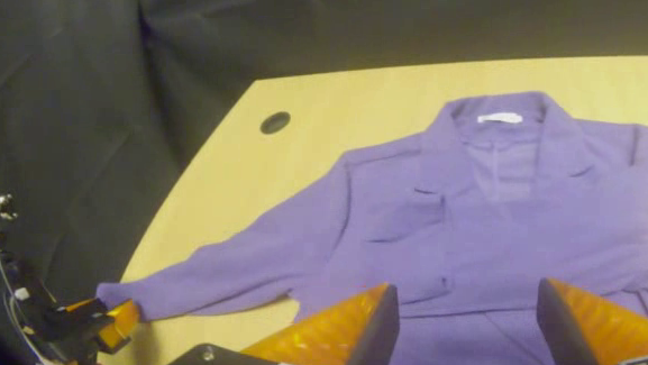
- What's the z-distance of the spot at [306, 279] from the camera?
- 0.383m
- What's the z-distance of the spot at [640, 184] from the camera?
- 0.233m
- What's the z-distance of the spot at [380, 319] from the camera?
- 0.127m
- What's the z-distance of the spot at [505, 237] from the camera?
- 0.304m
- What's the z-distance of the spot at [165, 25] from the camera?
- 0.720m
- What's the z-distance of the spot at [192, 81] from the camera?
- 0.858m
